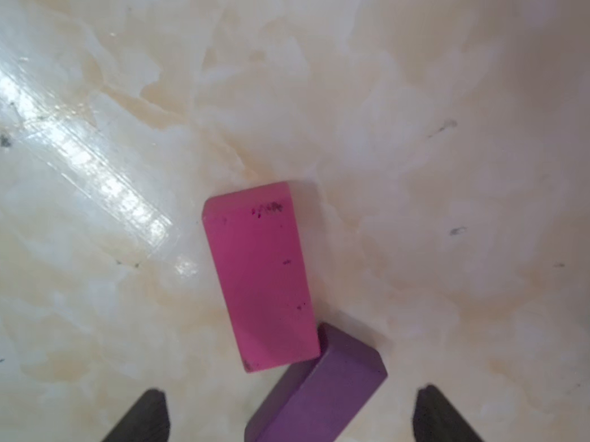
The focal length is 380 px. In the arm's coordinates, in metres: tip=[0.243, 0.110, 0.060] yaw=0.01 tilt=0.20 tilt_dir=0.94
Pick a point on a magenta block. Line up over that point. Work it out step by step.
Magenta block: pixel (263, 278)
Where the gripper would land: (273, 316)
Offset right in the image ~ -0.003 m
Offset up in the image ~ 0.014 m
Image right, in the arm's axes = (cos(yaw), sin(yaw)) = (cos(0.01), sin(0.01)) = (1.000, 0.010)
Image up, in the arm's axes = (-sin(yaw), cos(yaw)) = (-0.010, 1.000)
Move = offset right * image right + offset up * image up = -0.003 * (1.000, 0.010) + 0.014 * (-0.010, 1.000) = (-0.003, 0.014) m
Goal = tip + move = (0.243, 0.110) + (-0.003, 0.014) = (0.240, 0.124) m
Distance to move = sqrt((-0.003)**2 + 0.014**2) = 0.014 m
Already lined up (within 0.02 m)? 0.014 < 0.02, so yes
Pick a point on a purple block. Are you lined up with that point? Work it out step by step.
Purple block: pixel (313, 402)
Where the gripper would land: (273, 316)
Offset right in the image ~ 0.016 m
Offset up in the image ~ -0.038 m
Image right, in the arm's axes = (cos(yaw), sin(yaw)) = (cos(0.01), sin(0.01)) = (1.000, 0.010)
Image up, in the arm's axes = (-sin(yaw), cos(yaw)) = (-0.010, 1.000)
Move = offset right * image right + offset up * image up = 0.016 * (1.000, 0.010) + (-0.038) * (-0.010, 1.000) = (0.016, -0.038) m
Goal = tip + move = (0.243, 0.110) + (0.016, -0.038) = (0.259, 0.072) m
Distance to move = sqrt(0.016**2 + (-0.038)**2) = 0.041 m
Lined up (within 0.02 m)? 0.041 >= 0.02, so no
